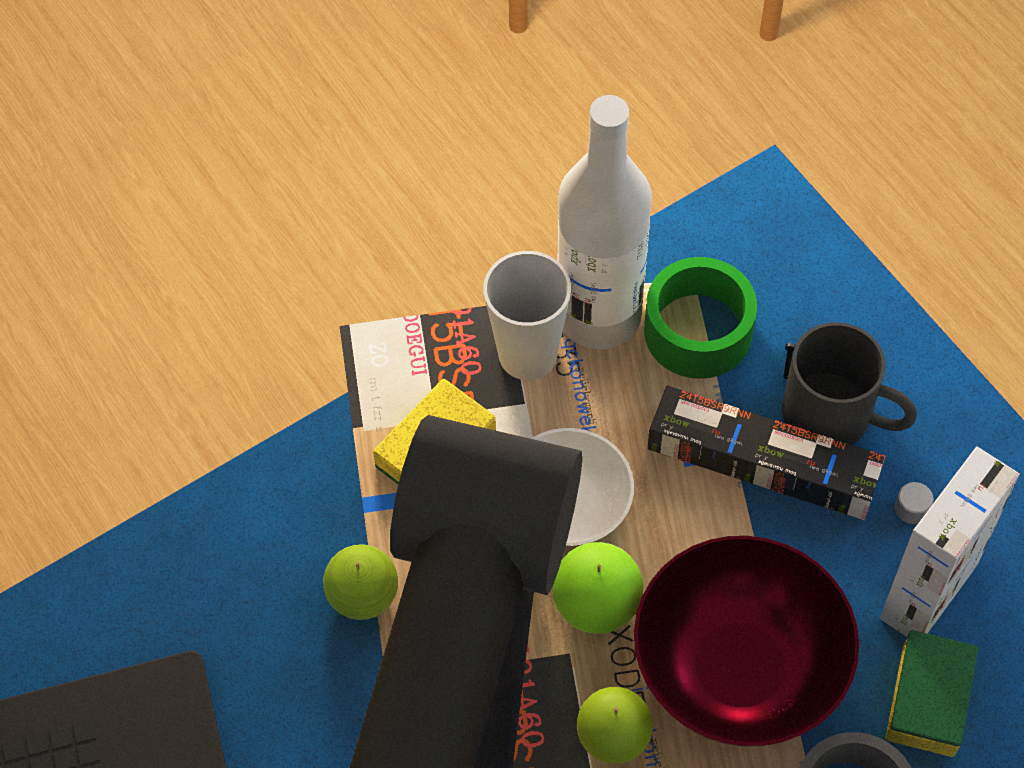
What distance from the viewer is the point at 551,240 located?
291.2 centimetres

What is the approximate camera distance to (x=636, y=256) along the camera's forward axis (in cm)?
169.3

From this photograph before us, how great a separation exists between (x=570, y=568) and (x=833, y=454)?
251 mm

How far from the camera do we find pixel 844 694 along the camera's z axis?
158.3cm

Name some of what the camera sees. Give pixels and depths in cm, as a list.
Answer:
- box [765, 452]: 171.3 cm
- bowl [746, 640]: 166.8 cm

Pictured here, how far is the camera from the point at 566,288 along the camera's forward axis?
5.622 feet

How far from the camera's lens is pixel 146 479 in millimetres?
2735

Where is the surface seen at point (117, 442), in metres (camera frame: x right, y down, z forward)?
(-0.535, 0.079, 2.762)

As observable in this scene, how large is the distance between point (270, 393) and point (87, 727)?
3.924ft

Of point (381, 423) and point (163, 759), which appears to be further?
point (381, 423)

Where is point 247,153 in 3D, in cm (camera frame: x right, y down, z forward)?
(-38.9, -33.9, 299.1)

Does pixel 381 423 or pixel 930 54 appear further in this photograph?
pixel 930 54

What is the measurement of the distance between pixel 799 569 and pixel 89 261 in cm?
154.1

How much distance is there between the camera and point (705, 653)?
1663mm

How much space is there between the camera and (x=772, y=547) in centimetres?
164.9

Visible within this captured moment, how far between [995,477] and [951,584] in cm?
10.4

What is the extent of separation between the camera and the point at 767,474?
5.629ft
